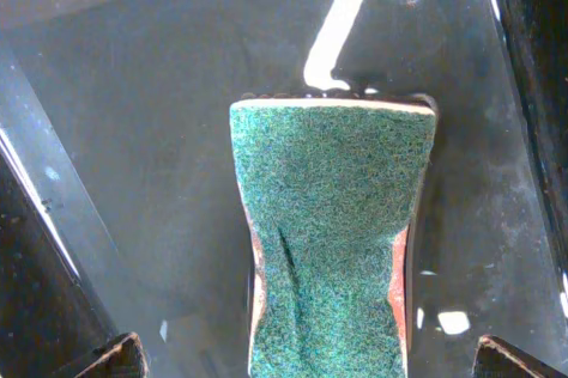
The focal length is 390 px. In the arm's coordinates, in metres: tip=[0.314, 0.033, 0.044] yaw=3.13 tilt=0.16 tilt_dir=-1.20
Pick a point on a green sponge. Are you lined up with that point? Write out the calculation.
Green sponge: at (332, 153)
Going straight down, the gripper lands at: (311, 310)
Gap right in the image ≈ 0.005 m
Gap up in the image ≈ 0.047 m
Image right, in the arm's axes = (cos(yaw), sin(yaw)) = (cos(3.13), sin(3.13)) = (-1.000, 0.012)
Image up, in the arm's axes = (-sin(yaw), cos(yaw)) = (-0.012, -1.000)
Move = gap right × image right + gap up × image up = 0.005 × (-1.000, 0.012) + 0.047 × (-0.012, -1.000) = (-0.006, -0.047) m
New position = tip + move = (0.314, 0.033) + (-0.006, -0.047) = (0.308, -0.014) m
Length of the move = √((-0.006)² + (-0.047)²) = 0.047 m
Lined up (within 0.02 m)? 0.047 ≥ 0.02, so no
